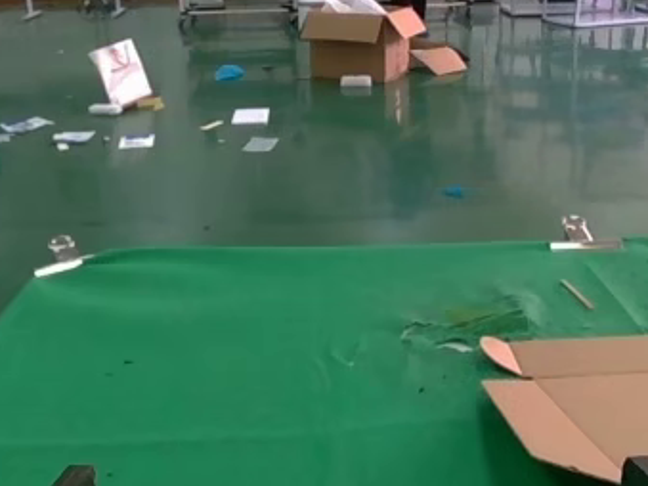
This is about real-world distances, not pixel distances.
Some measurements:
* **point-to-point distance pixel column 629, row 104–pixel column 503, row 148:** 0.99 m.
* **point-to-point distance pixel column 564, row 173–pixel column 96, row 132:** 2.10 m.
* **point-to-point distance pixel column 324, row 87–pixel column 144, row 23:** 2.10 m.
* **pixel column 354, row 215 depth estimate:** 2.65 m.
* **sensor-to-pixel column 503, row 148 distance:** 3.21 m.
